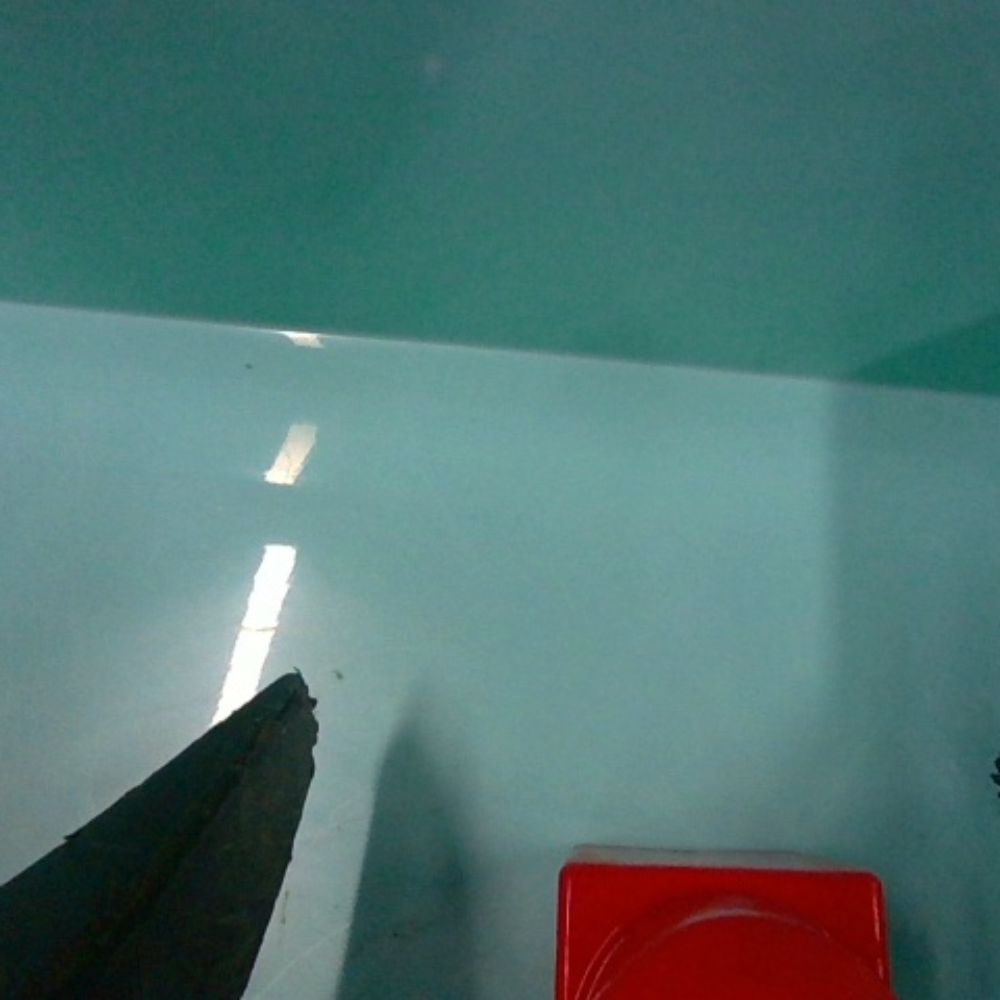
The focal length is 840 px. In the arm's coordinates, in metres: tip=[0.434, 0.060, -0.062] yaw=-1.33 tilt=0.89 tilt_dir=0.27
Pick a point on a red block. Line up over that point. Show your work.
Red block: pixel (721, 926)
Where the gripper would land: (652, 723)
Offset right in the image ≈ 0.004 m
Offset up in the image ≈ -0.022 m
Image right, in the arm's axes = (cos(yaw), sin(yaw)) = (cos(-1.33), sin(-1.33)) = (0.238, -0.971)
Image up, in the arm's axes = (-sin(yaw), cos(yaw)) = (0.971, 0.238)
Move = offset right × image right + offset up × image up = 0.004 × (0.238, -0.971) + (-0.022) × (0.971, 0.238) = (-0.020, -0.009) m
Target = tip + move = (0.434, 0.060) + (-0.020, -0.009) = (0.414, 0.051) m
Length of the move = √((-0.020)² + (-0.009)²) = 0.022 m
Lined up before moving (within 0.02 m)? 0.022 ≥ 0.02, so no
